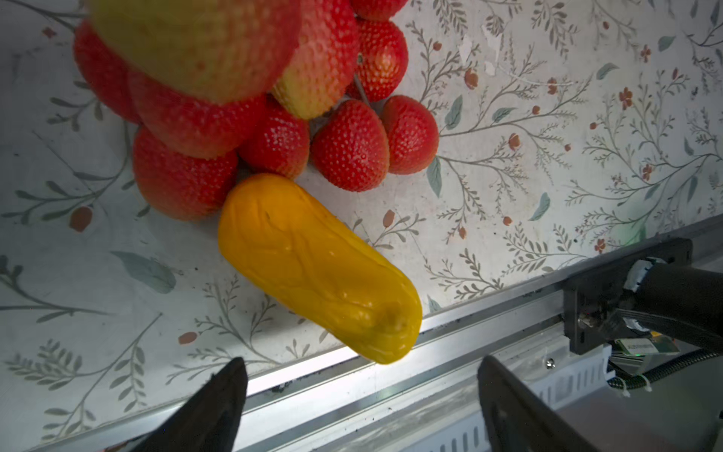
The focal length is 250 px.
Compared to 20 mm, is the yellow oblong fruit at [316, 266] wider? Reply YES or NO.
YES

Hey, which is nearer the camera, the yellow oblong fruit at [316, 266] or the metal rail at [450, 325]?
The yellow oblong fruit

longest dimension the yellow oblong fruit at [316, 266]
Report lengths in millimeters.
103 mm

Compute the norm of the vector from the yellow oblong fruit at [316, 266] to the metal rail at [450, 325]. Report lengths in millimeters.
135 mm

